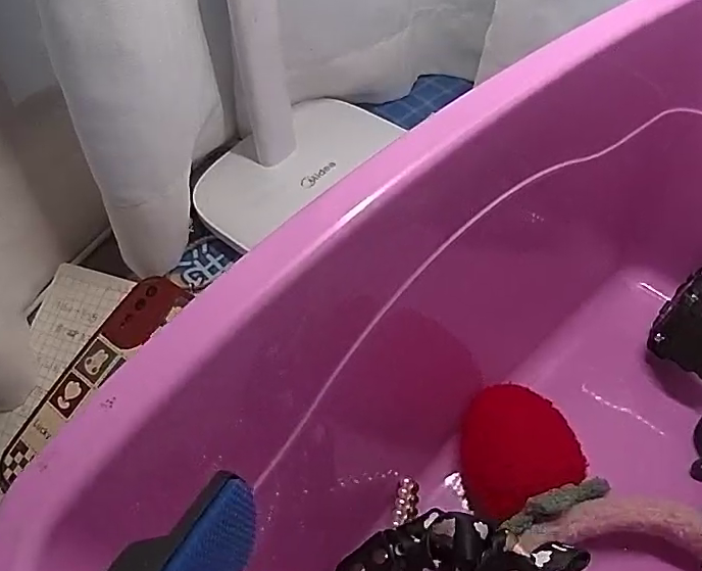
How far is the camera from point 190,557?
0.300 ft

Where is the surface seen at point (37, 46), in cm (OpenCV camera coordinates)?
(-17.9, -12.7, 29.6)

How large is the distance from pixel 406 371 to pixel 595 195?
0.401 ft

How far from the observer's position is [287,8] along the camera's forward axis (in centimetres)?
34.6

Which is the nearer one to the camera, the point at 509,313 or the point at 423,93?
the point at 509,313

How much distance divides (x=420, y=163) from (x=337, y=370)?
6.5cm

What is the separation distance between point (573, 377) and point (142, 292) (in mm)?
266

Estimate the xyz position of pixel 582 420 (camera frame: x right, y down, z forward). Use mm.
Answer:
(119, 71, 306)

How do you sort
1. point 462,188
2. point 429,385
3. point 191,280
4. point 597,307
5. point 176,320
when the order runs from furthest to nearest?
point 191,280
point 597,307
point 429,385
point 462,188
point 176,320

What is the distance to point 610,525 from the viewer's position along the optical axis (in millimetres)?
245

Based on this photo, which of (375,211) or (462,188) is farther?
(462,188)

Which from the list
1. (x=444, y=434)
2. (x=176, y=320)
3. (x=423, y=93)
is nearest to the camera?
(x=176, y=320)

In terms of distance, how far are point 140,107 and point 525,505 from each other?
0.263 metres

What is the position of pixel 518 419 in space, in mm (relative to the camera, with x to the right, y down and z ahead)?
(77, 62, 278)

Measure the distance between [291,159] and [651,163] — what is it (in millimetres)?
232

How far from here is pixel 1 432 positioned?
0.340m

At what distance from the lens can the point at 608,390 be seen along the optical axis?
0.314 metres

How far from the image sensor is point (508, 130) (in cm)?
18.3

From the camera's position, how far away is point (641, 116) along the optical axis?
25.2 centimetres

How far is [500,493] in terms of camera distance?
0.265 m

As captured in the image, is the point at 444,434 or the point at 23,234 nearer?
the point at 444,434

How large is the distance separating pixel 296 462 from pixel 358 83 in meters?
0.311

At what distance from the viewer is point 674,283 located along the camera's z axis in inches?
13.28
